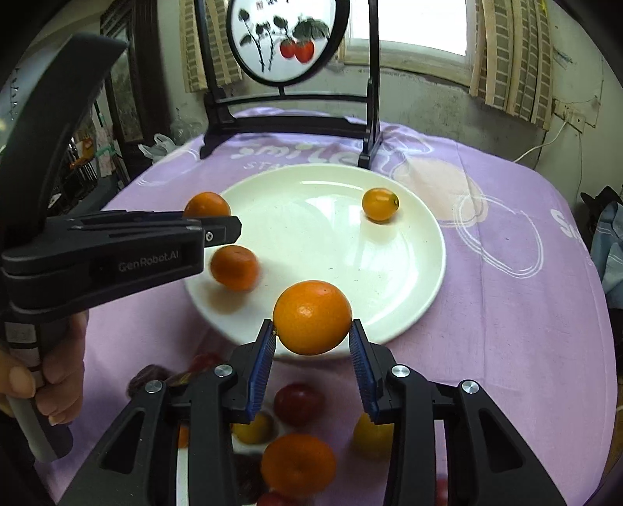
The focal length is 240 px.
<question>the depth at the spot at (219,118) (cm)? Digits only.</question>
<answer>44.1</answer>
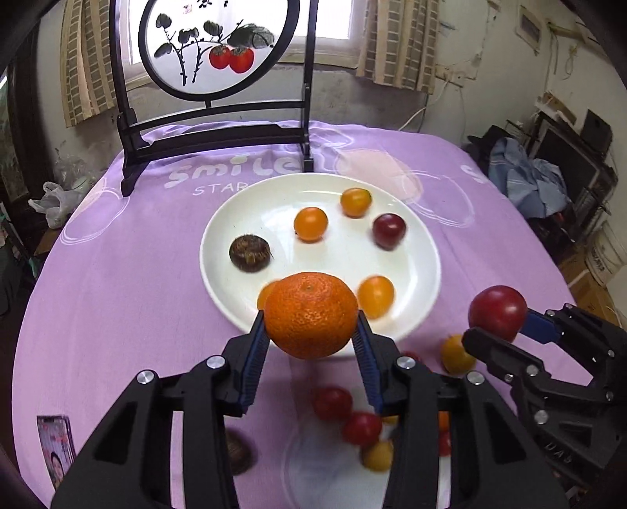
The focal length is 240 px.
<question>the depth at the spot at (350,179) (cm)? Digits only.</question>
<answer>32.8</answer>
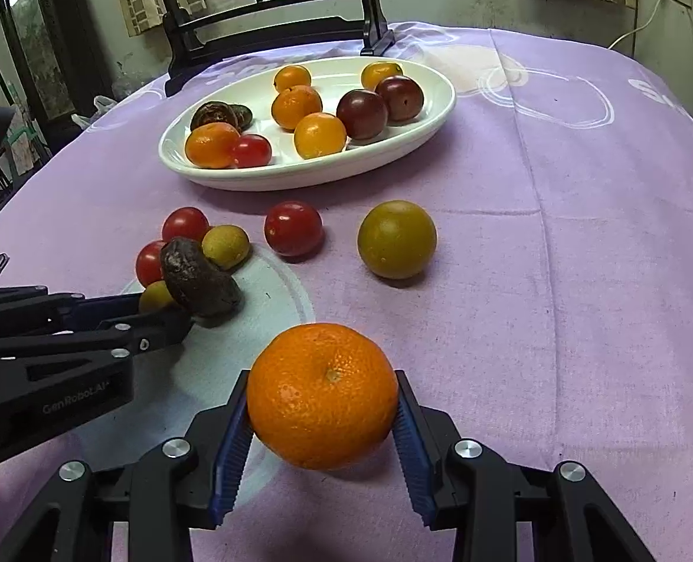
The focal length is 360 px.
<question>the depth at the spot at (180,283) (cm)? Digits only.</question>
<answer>15.9</answer>
